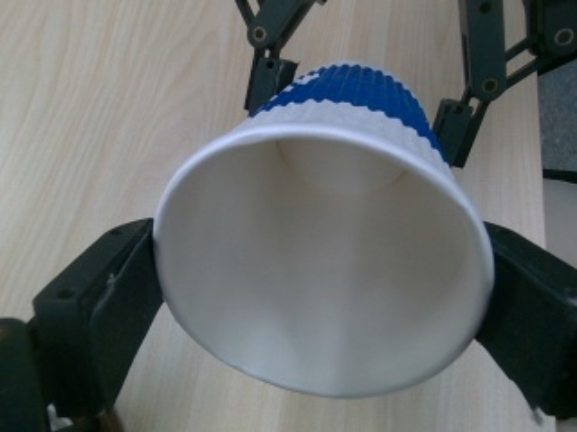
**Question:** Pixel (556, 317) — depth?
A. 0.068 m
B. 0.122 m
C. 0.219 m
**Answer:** A

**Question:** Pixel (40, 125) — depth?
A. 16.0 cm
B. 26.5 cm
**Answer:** B

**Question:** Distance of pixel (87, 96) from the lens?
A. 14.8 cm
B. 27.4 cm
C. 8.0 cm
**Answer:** B

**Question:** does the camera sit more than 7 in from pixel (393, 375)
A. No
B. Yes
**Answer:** A

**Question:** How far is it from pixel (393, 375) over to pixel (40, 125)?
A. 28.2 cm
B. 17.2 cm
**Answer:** A

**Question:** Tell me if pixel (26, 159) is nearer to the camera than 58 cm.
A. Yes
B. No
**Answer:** A

